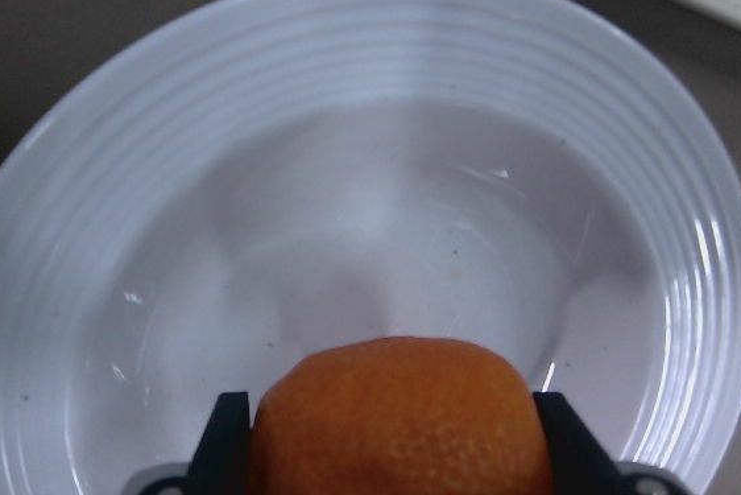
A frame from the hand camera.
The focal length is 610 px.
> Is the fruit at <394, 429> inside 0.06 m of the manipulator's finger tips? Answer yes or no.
yes
